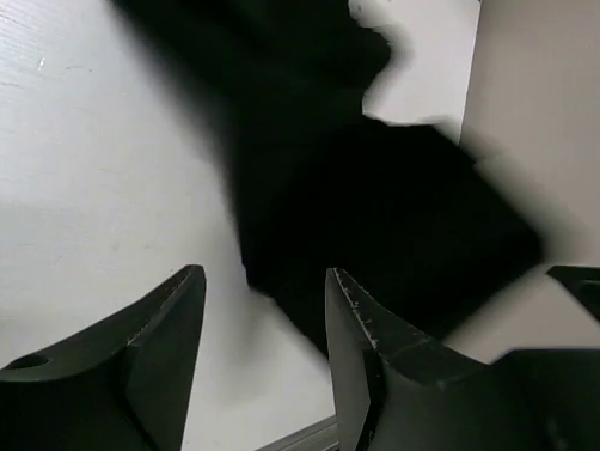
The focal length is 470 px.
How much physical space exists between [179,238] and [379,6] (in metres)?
0.38

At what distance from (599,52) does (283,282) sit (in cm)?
67.9

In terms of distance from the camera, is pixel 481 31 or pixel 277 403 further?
pixel 481 31

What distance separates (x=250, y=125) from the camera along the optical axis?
1.283 ft

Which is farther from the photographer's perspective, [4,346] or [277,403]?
[277,403]

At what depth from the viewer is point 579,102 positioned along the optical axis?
0.77m

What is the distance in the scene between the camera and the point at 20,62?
0.823 feet

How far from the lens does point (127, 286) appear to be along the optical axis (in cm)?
32.5

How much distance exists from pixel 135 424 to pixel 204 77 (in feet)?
1.01

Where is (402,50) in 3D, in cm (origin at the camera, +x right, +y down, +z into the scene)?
(13.2, -22.6, 61.0)

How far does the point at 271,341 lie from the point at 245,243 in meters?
0.12

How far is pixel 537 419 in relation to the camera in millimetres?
34

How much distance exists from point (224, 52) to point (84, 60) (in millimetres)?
107

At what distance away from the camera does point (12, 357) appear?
0.875 ft

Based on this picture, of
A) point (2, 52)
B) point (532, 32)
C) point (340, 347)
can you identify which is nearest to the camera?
point (340, 347)

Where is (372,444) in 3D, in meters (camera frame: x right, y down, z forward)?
(0.012, 0.037, 0.079)

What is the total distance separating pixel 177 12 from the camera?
315 millimetres

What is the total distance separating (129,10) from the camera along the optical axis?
0.977 ft

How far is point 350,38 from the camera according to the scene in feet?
1.56

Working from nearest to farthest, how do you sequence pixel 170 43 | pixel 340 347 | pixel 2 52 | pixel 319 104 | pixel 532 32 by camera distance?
pixel 340 347, pixel 2 52, pixel 170 43, pixel 319 104, pixel 532 32

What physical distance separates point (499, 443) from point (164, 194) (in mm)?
325

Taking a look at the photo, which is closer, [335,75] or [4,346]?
[4,346]

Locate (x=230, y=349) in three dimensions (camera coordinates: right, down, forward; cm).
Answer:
(-6.3, 11.2, 42.1)
